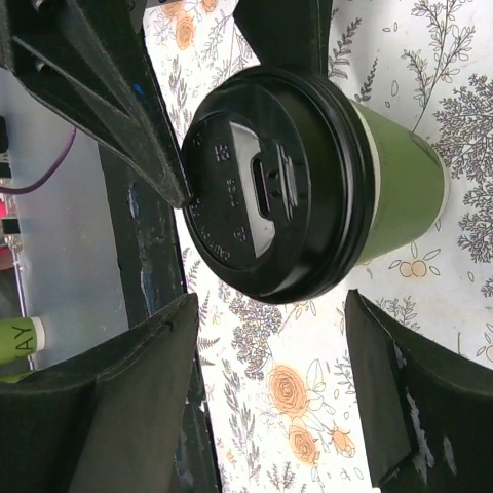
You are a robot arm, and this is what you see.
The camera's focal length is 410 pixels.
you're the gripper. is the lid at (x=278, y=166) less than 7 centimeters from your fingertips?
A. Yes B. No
A
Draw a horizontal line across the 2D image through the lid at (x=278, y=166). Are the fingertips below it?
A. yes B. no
A
